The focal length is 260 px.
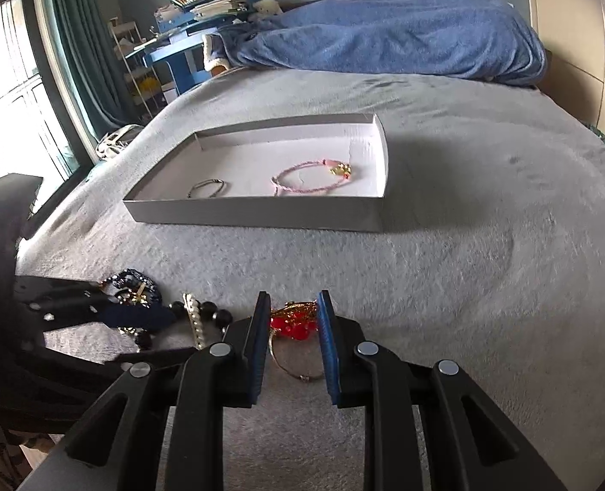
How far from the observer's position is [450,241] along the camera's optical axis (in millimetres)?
195

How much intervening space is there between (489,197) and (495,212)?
2.5 cm

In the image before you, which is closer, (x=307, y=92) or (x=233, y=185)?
(x=233, y=185)

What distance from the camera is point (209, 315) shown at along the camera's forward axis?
6.92 inches

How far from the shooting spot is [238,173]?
1.044 feet

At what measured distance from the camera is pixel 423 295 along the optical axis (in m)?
0.168

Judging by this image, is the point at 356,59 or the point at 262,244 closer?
the point at 262,244

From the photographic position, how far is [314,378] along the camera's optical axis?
0.464 feet

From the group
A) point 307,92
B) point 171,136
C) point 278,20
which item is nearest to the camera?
point 171,136

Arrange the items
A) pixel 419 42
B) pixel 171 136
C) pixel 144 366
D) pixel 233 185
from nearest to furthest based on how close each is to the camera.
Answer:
1. pixel 144 366
2. pixel 233 185
3. pixel 171 136
4. pixel 419 42

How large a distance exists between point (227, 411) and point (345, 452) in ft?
0.235

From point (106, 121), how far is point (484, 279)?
2.185 m

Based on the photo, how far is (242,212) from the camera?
9.04 inches

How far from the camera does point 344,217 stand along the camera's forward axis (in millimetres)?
210

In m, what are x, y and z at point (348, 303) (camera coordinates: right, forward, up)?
(0.031, 0.175, -0.039)

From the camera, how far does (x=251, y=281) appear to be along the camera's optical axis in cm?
20.0

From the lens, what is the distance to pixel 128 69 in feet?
4.596

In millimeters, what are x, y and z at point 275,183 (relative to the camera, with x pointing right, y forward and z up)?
(-29, 282, 68)

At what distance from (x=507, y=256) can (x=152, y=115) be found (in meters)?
2.402

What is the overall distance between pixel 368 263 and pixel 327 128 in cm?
22.6

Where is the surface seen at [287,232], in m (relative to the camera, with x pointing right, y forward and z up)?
(-0.013, 0.231, 0.011)

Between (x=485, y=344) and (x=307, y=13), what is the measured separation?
1361 millimetres

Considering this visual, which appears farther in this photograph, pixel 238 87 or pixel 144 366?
pixel 238 87
